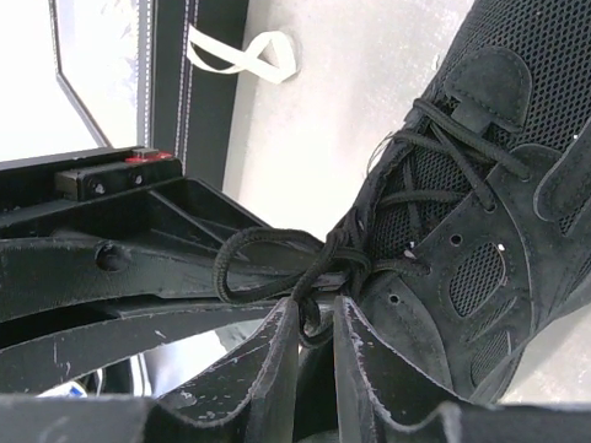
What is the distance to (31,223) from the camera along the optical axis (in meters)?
0.142

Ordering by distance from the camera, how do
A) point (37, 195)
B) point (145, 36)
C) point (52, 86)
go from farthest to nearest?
point (52, 86) → point (145, 36) → point (37, 195)

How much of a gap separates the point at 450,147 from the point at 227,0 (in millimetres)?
287

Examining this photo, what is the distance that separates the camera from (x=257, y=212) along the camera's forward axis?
448mm

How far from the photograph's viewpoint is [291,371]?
0.343 ft

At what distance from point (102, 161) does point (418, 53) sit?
0.583 feet

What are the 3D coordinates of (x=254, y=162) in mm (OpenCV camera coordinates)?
(-35, -52, 434)

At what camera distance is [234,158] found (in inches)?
18.31

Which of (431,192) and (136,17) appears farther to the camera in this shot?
(136,17)

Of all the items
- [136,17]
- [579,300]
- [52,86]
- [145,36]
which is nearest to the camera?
[579,300]

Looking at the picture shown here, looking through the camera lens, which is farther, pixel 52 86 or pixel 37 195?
pixel 52 86

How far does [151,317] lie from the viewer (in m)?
0.156

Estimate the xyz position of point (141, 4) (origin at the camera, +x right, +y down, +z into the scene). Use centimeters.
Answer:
(-11.4, -16.1, 37.0)

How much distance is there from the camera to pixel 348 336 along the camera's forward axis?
0.346 ft

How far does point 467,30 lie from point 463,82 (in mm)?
22

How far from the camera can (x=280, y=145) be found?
15.57 inches

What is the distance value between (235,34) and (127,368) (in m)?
0.559

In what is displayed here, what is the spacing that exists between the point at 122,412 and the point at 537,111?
15.0 cm

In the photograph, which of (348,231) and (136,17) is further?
(136,17)

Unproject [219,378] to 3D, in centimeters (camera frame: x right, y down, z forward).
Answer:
(-1.3, 2.7, 8.4)

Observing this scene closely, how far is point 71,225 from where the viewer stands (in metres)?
0.153

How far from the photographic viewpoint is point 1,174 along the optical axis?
0.496 ft

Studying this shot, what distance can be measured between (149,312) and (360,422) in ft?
0.357
